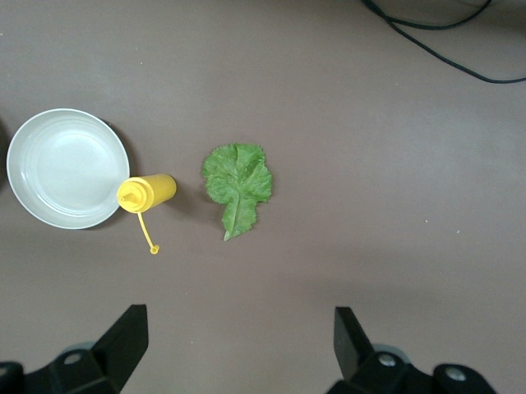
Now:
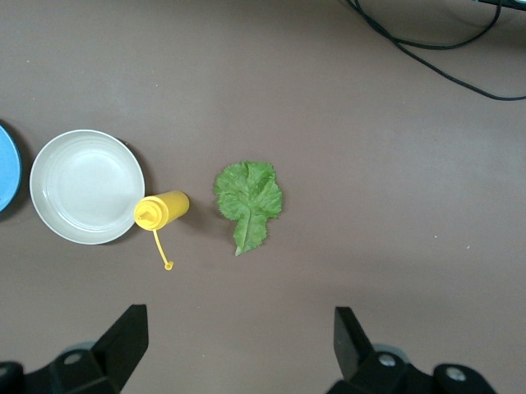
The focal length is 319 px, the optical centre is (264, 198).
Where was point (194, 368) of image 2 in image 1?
[182, 354]
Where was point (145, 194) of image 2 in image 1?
[130, 176]
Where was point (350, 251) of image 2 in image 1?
[341, 236]
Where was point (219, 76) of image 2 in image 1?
[207, 54]
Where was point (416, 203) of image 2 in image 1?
[407, 188]
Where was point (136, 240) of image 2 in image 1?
[120, 224]
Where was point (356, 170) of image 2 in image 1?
[347, 153]
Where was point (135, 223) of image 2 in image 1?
[119, 207]
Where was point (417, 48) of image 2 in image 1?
[411, 27]
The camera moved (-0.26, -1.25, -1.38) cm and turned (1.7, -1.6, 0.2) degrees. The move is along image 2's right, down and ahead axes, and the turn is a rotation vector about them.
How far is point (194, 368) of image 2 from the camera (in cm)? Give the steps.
In image 1: (182, 354)
Lens distortion: small
Without the rotation = (182, 354) rotated by (-1.7, 1.6, -0.2) degrees = (191, 365)
Shift in x = 191 - 194 = -3 px, too small to triangulate
Depth by eye ≈ 60.6 cm
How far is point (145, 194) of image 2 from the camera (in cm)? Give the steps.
In image 1: (130, 176)
Lens distortion: small
Without the rotation = (130, 176) rotated by (-1.7, 1.6, -0.2) degrees = (141, 186)
Shift in y = 186 - 194 = -8 px, too small to triangulate
Depth by eye ≈ 57.2 cm
